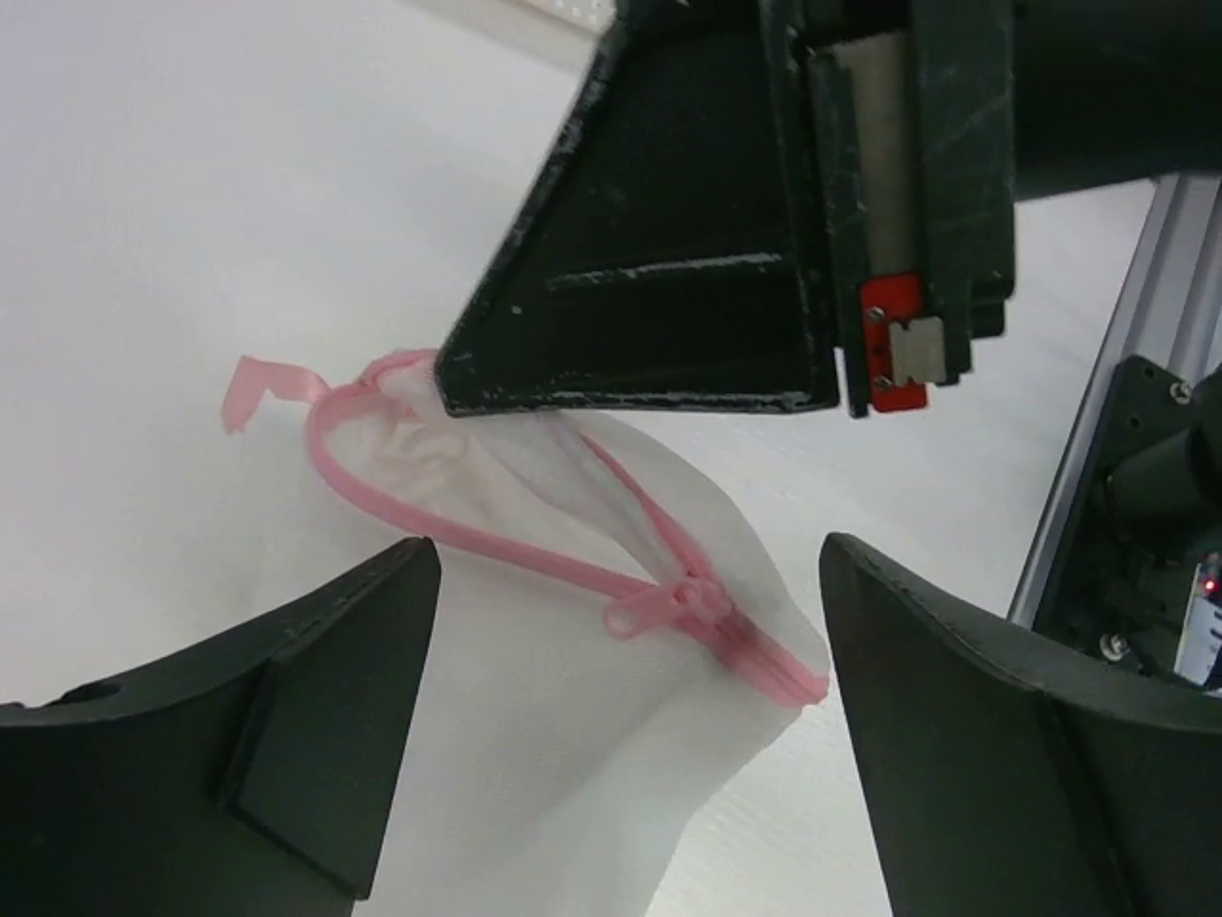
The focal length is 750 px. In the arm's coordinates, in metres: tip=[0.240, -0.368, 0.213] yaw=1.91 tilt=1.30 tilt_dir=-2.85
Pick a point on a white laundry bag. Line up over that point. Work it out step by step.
White laundry bag: pixel (621, 654)
Spot straight below the gripper: (550, 689)
Error right in the image ≈ 0.031 m
Error up in the image ≈ 0.017 m
Image right, in the arm's axes = (cos(yaw), sin(yaw)) = (cos(1.91), sin(1.91)) = (-0.333, 0.943)
Image up, in the arm's axes = (-sin(yaw), cos(yaw)) = (-0.943, -0.333)
Move = error right × image right + error up × image up = 0.031 × (-0.333, 0.943) + 0.017 × (-0.943, -0.333) = (-0.026, 0.024) m
Target = tip + move = (0.240, -0.368) + (-0.026, 0.024) = (0.214, -0.344) m
Distance to move = √((-0.026)² + 0.024²) = 0.035 m
Lined up before moving (within 0.02 m)? 0.035 ≥ 0.02, so no
